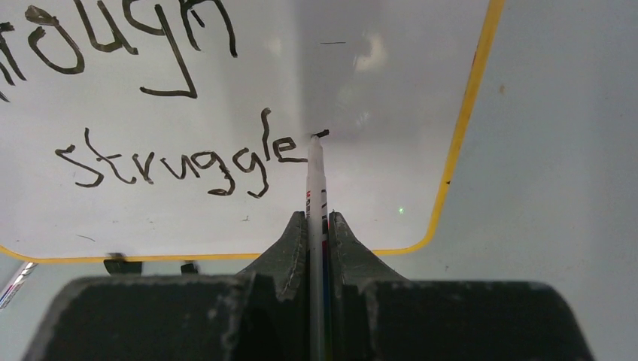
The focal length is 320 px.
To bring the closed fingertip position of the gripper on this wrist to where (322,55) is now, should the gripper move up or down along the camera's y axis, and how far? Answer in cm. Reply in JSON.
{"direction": "up", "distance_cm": 7.5}

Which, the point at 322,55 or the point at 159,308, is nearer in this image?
the point at 159,308

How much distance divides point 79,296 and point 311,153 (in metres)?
0.143

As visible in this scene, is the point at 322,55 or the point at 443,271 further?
the point at 443,271

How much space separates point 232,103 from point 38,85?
9.7cm

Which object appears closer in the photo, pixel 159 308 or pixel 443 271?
pixel 159 308

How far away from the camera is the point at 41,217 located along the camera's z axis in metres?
0.236

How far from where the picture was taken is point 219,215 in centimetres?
22.9

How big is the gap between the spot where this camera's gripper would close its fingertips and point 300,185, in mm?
59

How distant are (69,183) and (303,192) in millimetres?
154

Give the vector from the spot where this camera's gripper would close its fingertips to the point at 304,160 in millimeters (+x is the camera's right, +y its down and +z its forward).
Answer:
(-10, -30, 42)

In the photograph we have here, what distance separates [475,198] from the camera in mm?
277

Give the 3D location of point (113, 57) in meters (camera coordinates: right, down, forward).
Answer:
(-0.098, -0.058, 0.150)

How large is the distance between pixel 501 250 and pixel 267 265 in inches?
10.04

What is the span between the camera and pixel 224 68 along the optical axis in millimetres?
152

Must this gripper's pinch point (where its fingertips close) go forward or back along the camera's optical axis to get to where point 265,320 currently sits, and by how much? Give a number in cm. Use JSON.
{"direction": "back", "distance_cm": 11.5}

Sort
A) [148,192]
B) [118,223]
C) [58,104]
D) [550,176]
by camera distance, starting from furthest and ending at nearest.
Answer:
1. [550,176]
2. [118,223]
3. [148,192]
4. [58,104]

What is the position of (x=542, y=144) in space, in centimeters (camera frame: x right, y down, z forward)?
(18.9, -3.2, 27.6)

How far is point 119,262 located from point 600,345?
408 mm

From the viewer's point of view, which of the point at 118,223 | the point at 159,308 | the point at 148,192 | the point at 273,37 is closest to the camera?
the point at 159,308

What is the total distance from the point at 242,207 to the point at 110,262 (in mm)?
140

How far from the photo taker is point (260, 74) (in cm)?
15.3

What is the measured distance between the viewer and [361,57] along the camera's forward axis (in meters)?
0.147

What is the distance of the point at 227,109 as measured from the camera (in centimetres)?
16.8

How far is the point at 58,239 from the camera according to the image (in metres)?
0.254

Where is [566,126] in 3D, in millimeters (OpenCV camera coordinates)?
(211, -48, 275)

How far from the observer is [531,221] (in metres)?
0.273
